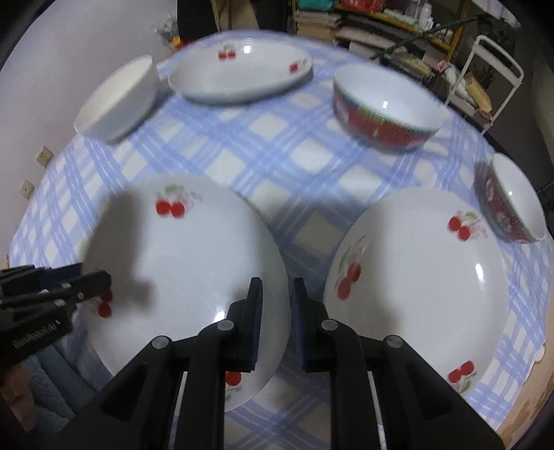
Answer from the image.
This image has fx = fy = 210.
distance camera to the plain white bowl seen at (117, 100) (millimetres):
148
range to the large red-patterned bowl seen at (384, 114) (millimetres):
129
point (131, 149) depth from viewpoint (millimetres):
197
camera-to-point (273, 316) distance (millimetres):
119
